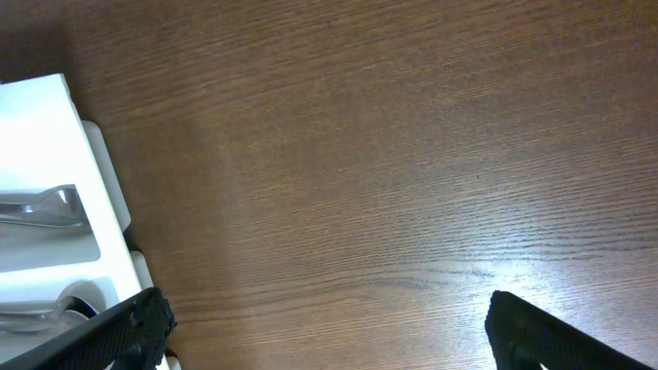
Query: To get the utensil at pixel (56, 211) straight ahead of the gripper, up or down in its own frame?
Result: Down.
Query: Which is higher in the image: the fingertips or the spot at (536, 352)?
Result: The fingertips.
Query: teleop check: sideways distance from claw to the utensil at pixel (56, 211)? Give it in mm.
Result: Left 213 mm.
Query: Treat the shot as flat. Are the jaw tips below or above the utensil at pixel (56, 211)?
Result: Below.
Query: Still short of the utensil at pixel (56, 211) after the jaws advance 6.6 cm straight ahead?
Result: Yep.
